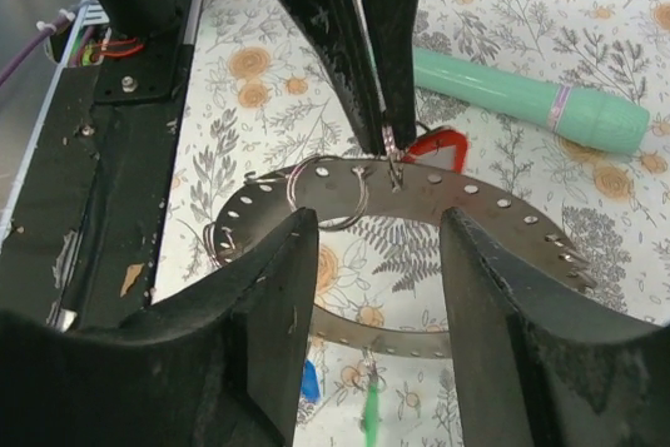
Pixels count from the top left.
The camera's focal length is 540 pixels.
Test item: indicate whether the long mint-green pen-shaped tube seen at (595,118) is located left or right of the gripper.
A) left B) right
B

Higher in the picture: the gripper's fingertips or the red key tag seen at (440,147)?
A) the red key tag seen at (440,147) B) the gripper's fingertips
A

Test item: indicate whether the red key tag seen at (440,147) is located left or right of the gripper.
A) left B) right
B

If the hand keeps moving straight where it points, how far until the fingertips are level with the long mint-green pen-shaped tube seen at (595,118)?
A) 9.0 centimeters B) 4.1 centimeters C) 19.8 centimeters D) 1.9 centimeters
C

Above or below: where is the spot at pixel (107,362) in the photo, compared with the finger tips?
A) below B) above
A

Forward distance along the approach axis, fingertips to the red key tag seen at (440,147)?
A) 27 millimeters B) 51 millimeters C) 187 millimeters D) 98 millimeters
A

